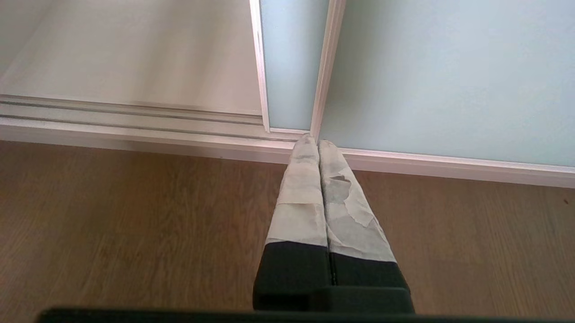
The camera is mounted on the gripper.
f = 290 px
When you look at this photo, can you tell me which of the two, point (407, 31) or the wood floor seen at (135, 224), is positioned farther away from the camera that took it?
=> When point (407, 31) and the wood floor seen at (135, 224) are compared by camera distance, the farther is the wood floor seen at (135, 224).
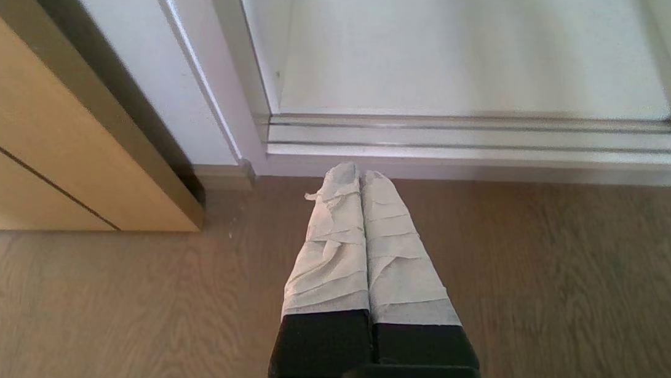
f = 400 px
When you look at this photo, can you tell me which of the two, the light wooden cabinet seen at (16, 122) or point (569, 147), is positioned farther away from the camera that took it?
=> When the light wooden cabinet seen at (16, 122) and point (569, 147) are compared by camera distance, the farther is point (569, 147).
